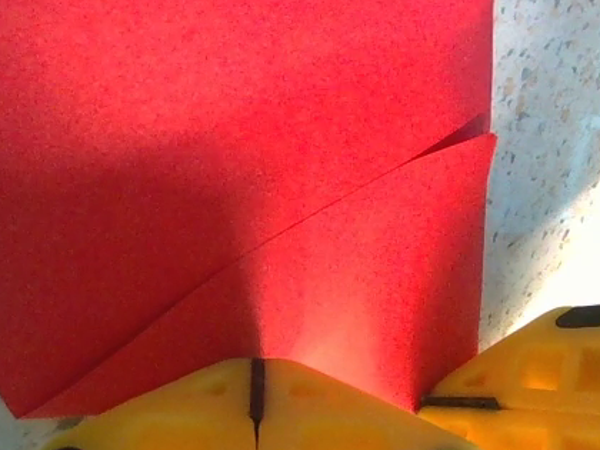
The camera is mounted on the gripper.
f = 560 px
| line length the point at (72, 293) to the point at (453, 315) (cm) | 9.1 |
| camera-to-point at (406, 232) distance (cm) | 10.9 |
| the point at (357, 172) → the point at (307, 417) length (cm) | 4.1 |
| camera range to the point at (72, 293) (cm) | 6.8 |
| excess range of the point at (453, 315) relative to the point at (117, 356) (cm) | 5.6 |
